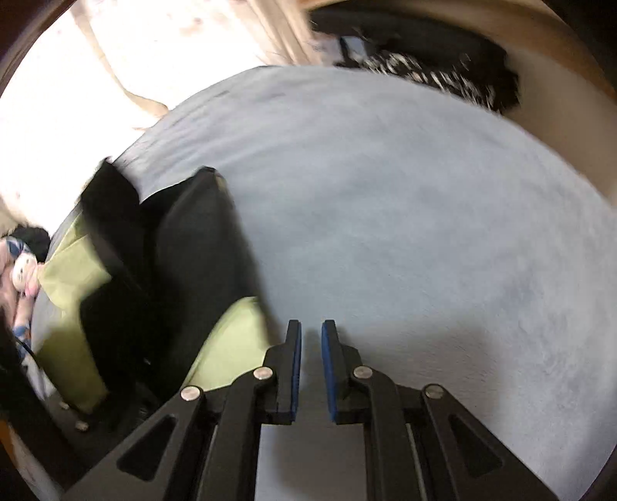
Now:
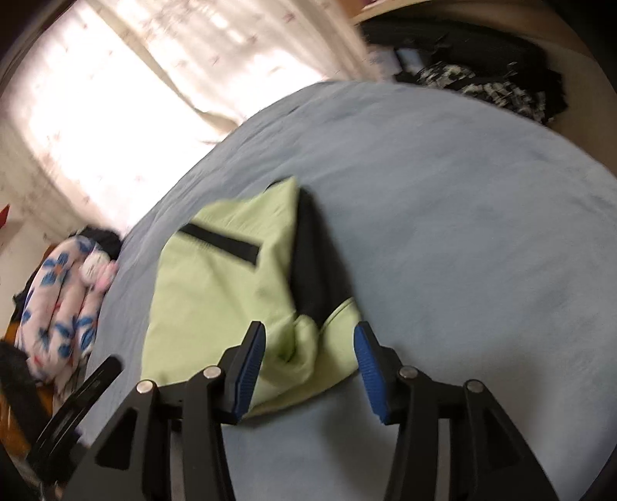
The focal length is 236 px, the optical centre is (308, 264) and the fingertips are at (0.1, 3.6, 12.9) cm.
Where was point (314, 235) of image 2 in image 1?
[223, 222]
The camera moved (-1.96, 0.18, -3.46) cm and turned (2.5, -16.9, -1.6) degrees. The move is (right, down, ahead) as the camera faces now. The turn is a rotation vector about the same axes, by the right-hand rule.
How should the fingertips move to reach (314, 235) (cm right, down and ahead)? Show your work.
In image 1: (223, 222)
Lens distortion: too large to triangulate
Depth by eye ≈ 23.0 cm
Right of the camera = (x − centre x) × depth ÷ focal length = (314 − 308) × 23.0 ÷ 236 = 0.6 cm
Down from the camera = (y − centre y) × depth ÷ focal length = (235 − 264) × 23.0 ÷ 236 = -2.8 cm
Offset = (right, down, depth) − fingertips = (0.6, -2.8, 23.0) − (0.1, 3.6, 12.9) = (0.5, -6.4, 10.1) cm
Is that point where the fingertips would close? no
